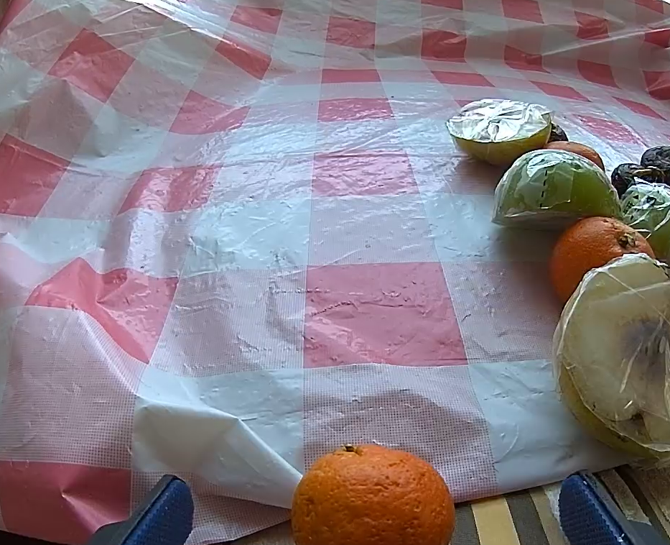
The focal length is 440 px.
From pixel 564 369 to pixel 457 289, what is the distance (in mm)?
70

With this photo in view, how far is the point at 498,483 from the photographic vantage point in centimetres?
10.9

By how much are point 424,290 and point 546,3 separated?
592 millimetres

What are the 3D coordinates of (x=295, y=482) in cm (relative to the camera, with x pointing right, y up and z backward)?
(-1.2, -5.7, -11.2)

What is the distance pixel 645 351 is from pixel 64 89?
0.362 metres

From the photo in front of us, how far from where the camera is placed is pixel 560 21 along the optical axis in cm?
50.2

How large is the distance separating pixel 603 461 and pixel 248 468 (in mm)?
109

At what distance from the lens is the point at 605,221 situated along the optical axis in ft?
0.485

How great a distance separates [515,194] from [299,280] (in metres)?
0.095

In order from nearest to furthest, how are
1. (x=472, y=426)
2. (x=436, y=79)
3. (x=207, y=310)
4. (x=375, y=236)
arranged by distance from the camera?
(x=472, y=426), (x=207, y=310), (x=375, y=236), (x=436, y=79)

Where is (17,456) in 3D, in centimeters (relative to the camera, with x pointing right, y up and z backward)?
(-9.5, -4.7, -9.6)

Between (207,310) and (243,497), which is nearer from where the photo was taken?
(243,497)

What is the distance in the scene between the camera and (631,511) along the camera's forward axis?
9.1 cm

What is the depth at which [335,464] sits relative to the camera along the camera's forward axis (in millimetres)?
91

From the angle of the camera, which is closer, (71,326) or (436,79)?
(71,326)

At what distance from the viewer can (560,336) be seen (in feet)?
0.372

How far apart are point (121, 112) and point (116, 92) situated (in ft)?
0.064

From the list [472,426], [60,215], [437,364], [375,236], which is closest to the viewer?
[472,426]

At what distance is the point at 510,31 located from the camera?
0.497 meters

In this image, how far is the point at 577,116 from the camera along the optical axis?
1.147 ft

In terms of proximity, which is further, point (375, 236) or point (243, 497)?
point (375, 236)

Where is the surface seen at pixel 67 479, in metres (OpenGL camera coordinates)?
(-0.073, -0.050, -0.092)

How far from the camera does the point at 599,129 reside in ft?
1.079
